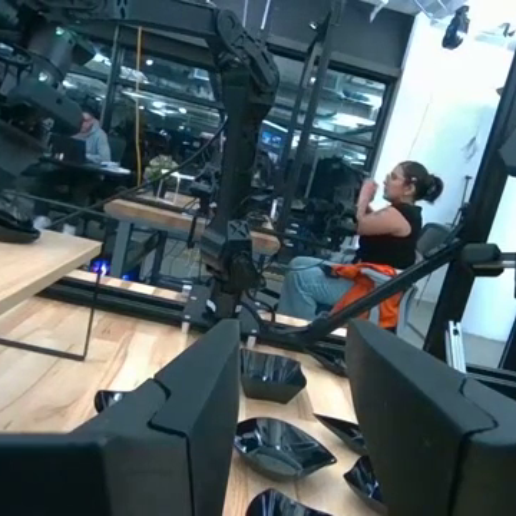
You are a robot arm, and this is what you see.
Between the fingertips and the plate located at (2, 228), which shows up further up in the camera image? The plate located at (2, 228).
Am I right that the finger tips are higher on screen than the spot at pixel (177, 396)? Yes.
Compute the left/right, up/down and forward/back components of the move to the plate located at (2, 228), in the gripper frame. Left 250 mm; down 63 mm; forward 324 mm.
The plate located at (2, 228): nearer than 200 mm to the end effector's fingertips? No.
